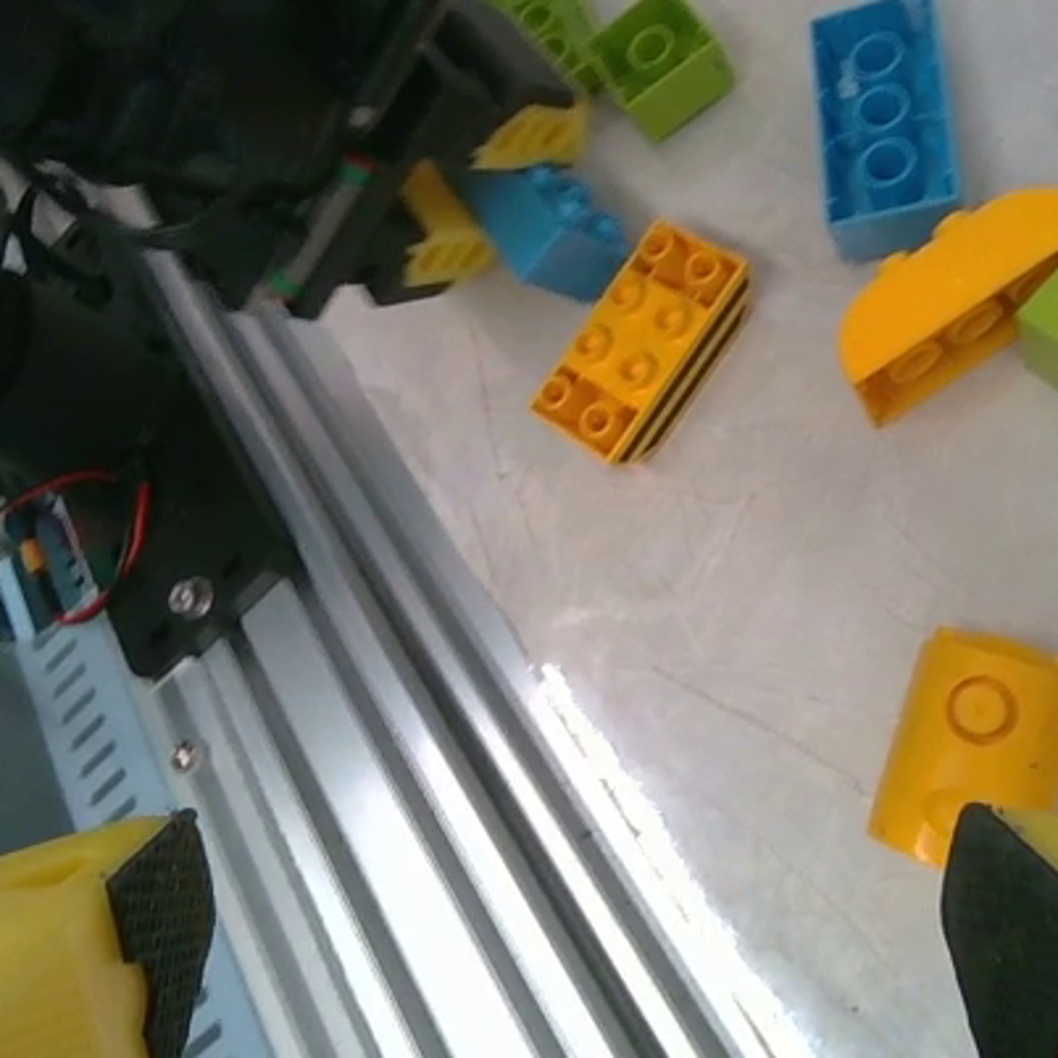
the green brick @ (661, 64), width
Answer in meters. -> 0.032m
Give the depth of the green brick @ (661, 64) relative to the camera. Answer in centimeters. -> 29.4cm
